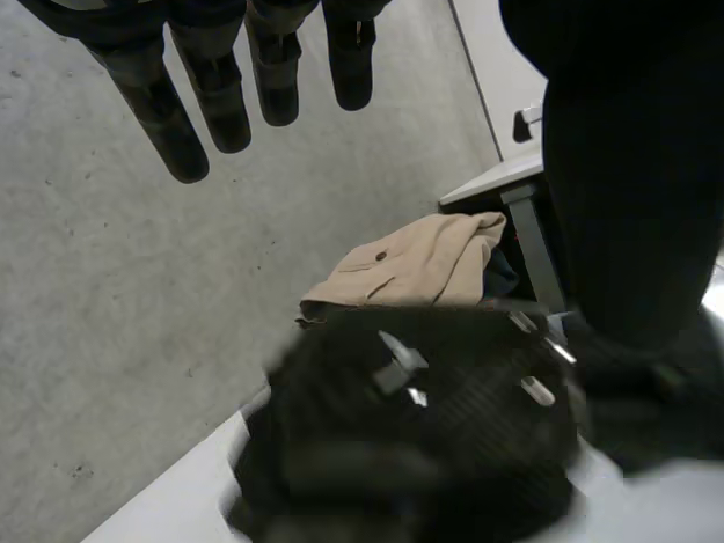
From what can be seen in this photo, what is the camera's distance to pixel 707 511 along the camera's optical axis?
286 mm

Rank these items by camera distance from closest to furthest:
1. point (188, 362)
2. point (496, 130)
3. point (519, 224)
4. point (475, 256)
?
1. point (475, 256)
2. point (188, 362)
3. point (519, 224)
4. point (496, 130)

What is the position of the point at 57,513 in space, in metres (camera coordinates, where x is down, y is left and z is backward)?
(0.296, 0.372, -0.549)

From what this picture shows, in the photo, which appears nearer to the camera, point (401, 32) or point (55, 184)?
point (55, 184)

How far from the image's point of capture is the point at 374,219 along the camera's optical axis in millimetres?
1324

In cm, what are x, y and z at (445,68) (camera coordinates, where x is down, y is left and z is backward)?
(-96.1, -39.5, -215.7)

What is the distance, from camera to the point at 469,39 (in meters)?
2.316

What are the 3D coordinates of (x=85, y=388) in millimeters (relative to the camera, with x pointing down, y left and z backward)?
(157, 371, -605)

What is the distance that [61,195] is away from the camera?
25.04 inches

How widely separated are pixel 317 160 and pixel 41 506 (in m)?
0.878

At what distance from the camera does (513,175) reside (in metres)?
1.584

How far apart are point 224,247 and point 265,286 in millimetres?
119

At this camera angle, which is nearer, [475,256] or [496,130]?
[475,256]

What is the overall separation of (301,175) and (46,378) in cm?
68.2

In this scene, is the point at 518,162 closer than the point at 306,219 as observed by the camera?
No

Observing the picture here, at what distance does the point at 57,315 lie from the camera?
598mm

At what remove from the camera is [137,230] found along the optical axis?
716mm

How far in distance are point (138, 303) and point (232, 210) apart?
0.274 meters

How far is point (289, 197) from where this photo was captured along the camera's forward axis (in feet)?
3.395

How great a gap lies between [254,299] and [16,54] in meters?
0.510

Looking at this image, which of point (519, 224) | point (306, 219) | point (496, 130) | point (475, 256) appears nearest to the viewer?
point (475, 256)

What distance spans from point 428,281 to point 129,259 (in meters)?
0.469

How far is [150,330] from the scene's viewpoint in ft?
2.285
